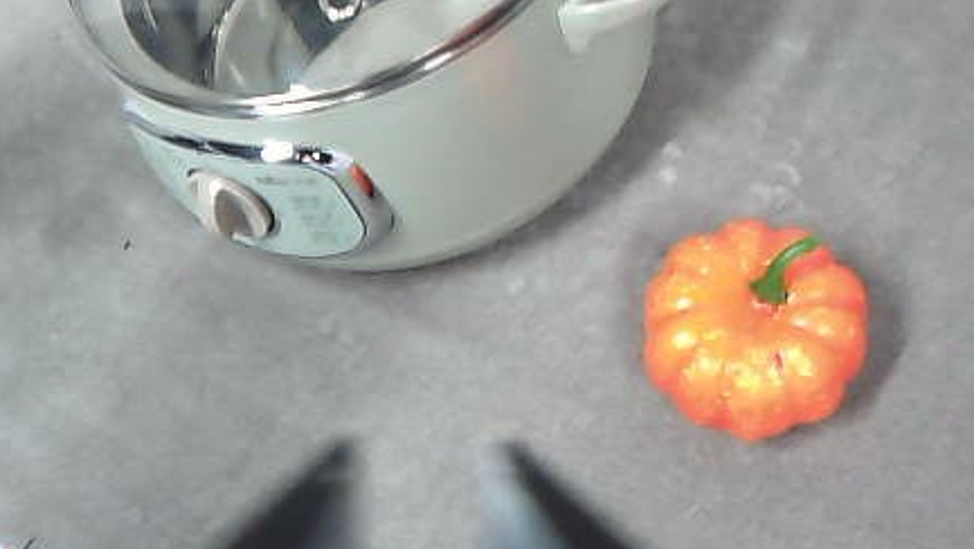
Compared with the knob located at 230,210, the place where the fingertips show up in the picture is lower.
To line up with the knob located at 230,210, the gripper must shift left.
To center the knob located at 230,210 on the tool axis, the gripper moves 78 millimeters to the left and 55 millimeters down.
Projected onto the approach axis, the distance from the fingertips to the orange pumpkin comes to 211 millimeters.
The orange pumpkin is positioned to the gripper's right.
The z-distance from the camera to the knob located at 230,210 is 409 millimeters.
